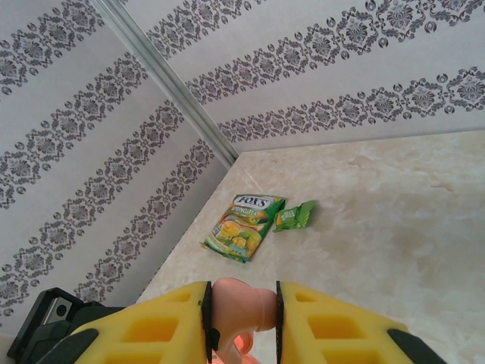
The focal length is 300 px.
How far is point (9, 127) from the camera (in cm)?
53.6
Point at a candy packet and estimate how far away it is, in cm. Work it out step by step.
Location: (238, 233)
Opposite edges: (223, 255), (264, 195)
Size in pixels = √((264 - 223)² + (255 - 195)²) = 73 px
Real size ≈ 14.4 cm
Depth = focal length × real size / size in pixels = 300 × 14.4 / 73 = 59.2 cm
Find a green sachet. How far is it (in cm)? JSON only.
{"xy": [293, 218], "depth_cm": 51.3}
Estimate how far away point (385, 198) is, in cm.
45.7
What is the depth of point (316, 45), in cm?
48.2
